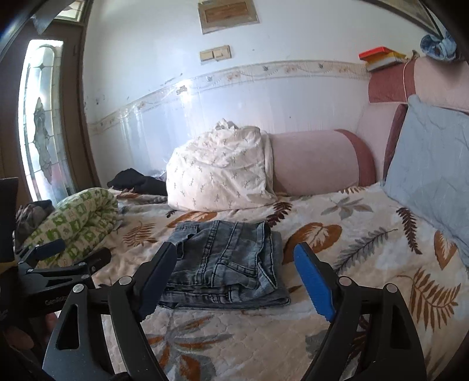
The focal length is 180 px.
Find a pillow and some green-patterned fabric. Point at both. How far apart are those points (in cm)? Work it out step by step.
Pillow: at (222, 170), depth ≈ 56.6 cm
Green-patterned fabric: at (83, 219), depth ≈ 40.3 cm
Gap across the image ≈ 44.2 cm
Depth gap = 56.6 - 40.3 = 16.3 cm
Total distance = sqrt(gap across the image^2 + depth gap^2) = sqrt(44.2^2 + 16.3^2) = 47.1 cm
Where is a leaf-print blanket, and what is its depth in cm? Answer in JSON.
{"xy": [373, 241], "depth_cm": 29.3}
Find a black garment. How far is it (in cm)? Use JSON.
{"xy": [129, 179], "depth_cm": 78.2}
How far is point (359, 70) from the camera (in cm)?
60.3
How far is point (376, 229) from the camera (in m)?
0.326
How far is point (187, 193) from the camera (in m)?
0.591
